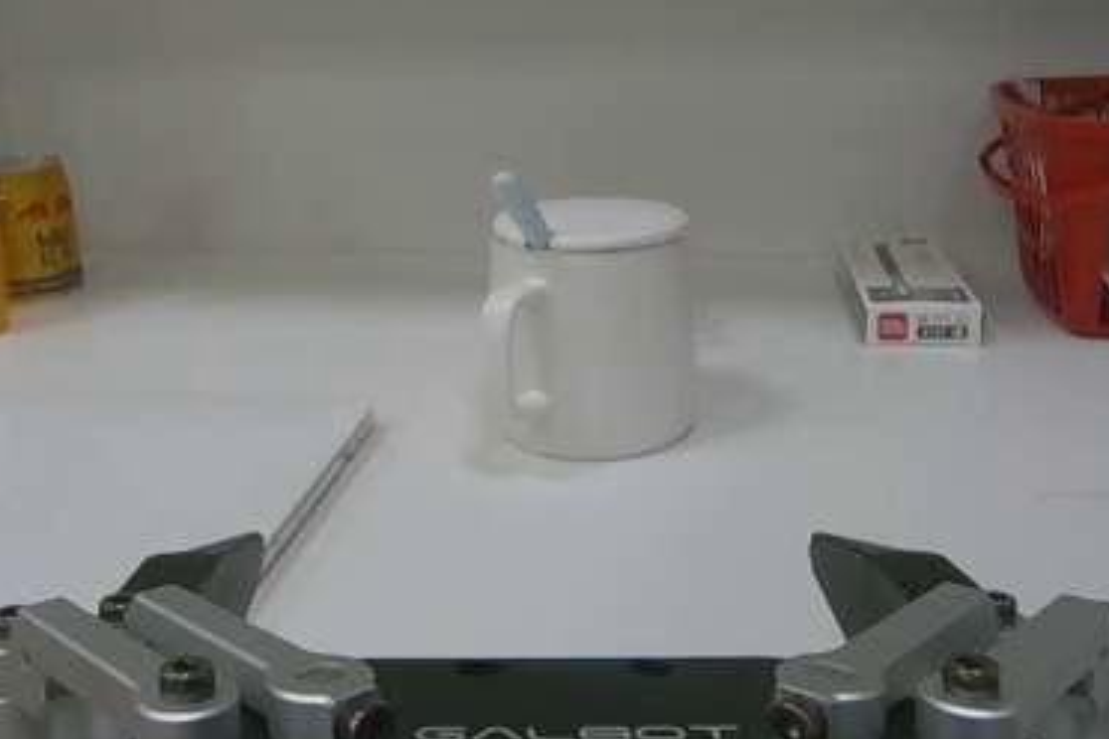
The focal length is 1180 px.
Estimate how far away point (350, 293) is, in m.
0.757
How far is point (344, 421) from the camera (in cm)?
51.6
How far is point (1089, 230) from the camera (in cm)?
57.4
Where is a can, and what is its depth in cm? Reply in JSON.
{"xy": [34, 198], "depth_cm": 76.3}
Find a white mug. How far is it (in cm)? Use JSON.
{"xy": [588, 376], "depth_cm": 48.2}
